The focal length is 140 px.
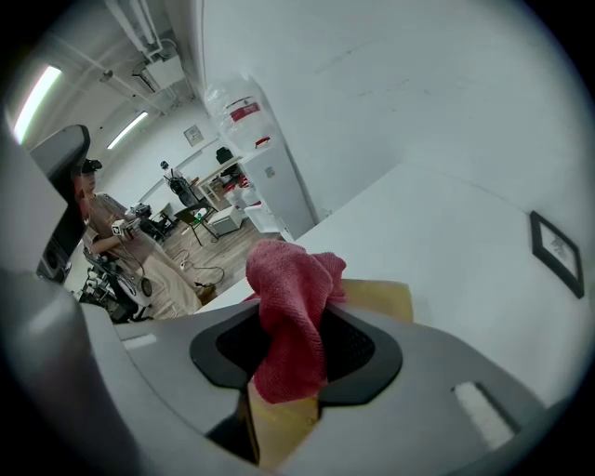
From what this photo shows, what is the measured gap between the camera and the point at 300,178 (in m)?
0.886

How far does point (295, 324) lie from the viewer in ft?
0.248

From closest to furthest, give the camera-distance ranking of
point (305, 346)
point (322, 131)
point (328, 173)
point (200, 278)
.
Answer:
point (305, 346) → point (322, 131) → point (328, 173) → point (200, 278)

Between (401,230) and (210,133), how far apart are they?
488.2 centimetres

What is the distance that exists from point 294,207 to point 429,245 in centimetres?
90.1

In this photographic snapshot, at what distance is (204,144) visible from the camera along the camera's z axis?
3180mm

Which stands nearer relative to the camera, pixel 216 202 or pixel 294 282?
pixel 294 282

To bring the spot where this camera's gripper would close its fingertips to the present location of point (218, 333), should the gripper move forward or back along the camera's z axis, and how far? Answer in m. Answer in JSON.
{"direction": "back", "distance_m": 0.054}

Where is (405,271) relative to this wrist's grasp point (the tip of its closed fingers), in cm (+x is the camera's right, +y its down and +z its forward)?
(13.9, -0.6, 3.8)

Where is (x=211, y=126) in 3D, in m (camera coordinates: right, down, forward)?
(-2.484, -3.009, 3.037)

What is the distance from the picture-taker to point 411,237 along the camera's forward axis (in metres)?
0.169

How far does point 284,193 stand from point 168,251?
3167 millimetres

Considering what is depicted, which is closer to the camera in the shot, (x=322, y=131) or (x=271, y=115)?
(x=322, y=131)

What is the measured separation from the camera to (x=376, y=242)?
189 mm

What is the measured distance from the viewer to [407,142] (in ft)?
0.821

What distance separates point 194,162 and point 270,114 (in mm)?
4094

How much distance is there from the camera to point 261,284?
8.9 centimetres

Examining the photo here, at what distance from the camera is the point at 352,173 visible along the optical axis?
0.487m

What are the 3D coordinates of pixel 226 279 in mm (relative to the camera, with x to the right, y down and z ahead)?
(-756, 490, 1327)

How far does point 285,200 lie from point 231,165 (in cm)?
210.3

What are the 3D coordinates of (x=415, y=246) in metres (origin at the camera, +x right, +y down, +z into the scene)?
(0.158, 0.020, 0.158)

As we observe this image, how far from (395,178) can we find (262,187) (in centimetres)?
73.1

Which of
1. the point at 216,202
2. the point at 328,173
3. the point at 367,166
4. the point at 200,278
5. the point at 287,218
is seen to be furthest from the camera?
the point at 216,202

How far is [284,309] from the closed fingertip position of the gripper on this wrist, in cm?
3.3

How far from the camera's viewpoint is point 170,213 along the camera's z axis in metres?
3.461

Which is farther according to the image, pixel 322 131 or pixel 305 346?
pixel 322 131

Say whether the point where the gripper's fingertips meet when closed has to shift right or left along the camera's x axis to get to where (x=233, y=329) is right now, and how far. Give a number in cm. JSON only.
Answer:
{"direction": "left", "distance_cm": 2.7}
